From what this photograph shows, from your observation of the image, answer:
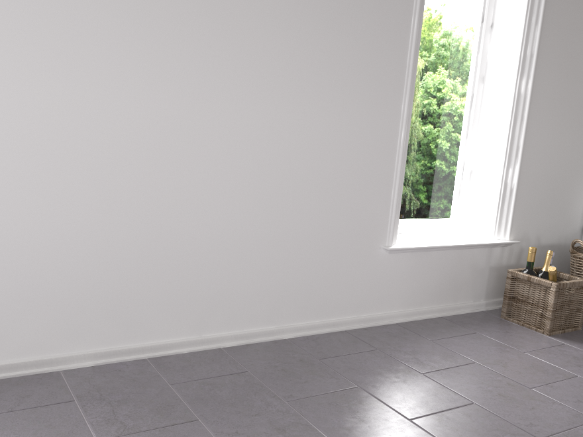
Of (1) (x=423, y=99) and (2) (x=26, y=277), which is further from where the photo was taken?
(1) (x=423, y=99)

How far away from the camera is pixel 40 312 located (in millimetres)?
1925

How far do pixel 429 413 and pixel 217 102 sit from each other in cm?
129

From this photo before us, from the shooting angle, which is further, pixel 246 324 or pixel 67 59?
pixel 246 324

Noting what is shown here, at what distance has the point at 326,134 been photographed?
2416mm

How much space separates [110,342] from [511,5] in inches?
99.6

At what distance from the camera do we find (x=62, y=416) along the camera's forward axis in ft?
5.53

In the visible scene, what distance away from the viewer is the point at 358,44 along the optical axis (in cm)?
242

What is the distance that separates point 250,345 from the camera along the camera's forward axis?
2351 mm

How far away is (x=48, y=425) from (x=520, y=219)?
8.32 ft

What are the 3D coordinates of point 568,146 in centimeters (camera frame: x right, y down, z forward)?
(154, -40, 330)

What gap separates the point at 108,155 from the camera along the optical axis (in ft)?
6.42

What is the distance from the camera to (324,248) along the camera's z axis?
2.52m

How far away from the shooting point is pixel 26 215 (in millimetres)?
1850

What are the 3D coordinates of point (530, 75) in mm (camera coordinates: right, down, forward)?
(1215, -725, 3023)

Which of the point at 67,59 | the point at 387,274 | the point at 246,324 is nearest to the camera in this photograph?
the point at 67,59

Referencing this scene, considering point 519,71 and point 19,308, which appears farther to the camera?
point 519,71

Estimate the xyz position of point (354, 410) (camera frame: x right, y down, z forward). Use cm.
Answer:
(20, 62, 189)

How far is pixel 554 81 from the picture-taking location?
3.13 meters

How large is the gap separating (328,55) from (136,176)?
91 cm

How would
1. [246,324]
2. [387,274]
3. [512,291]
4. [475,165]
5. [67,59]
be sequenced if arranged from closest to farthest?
[67,59] < [246,324] < [387,274] < [512,291] < [475,165]

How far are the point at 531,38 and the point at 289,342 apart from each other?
6.40 ft

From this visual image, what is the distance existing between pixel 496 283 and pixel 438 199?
1.78ft
